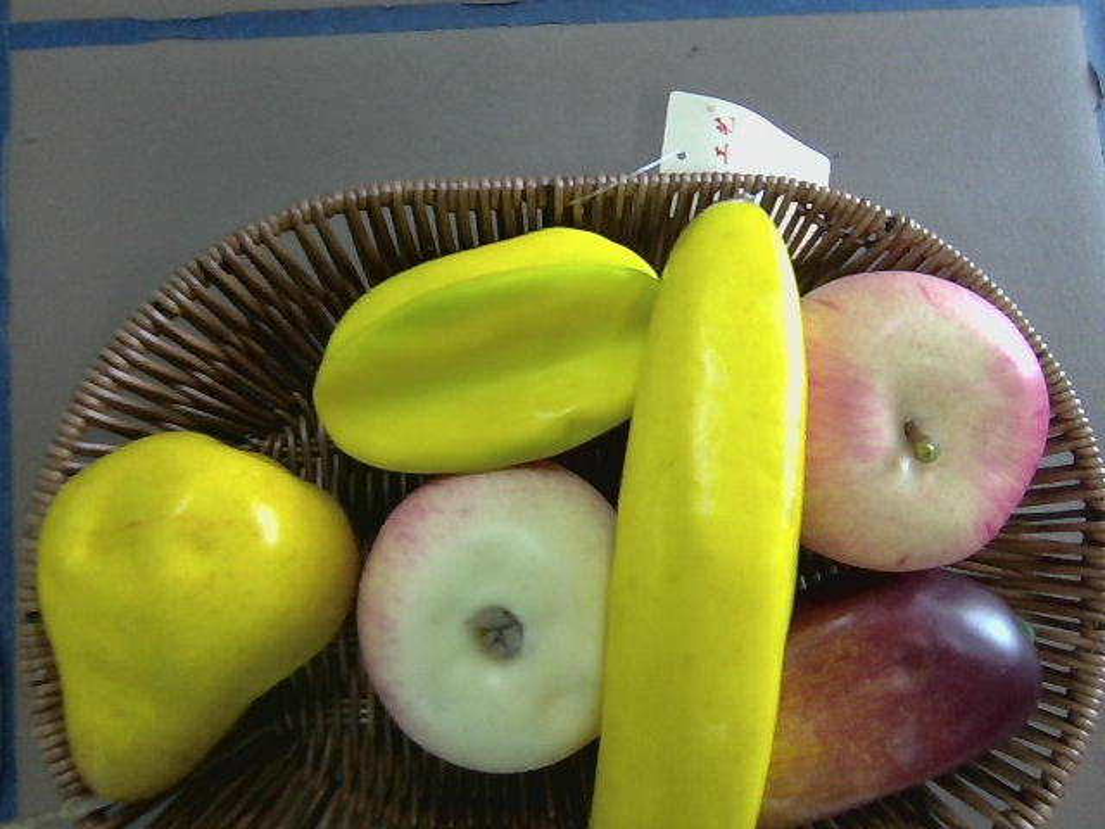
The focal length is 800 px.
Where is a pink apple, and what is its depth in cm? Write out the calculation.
Location: (926, 432)
Edges: (926, 275), (926, 567)
Apparent size = 567 - 275 = 292 px
Physical size ~ 7.6 cm
Depth = focal length * physical size / apparent size = 800 * 7.6 / 292 = 20.8 cm
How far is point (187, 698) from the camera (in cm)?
18.5
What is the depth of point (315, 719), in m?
0.250
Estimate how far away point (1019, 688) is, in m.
0.217
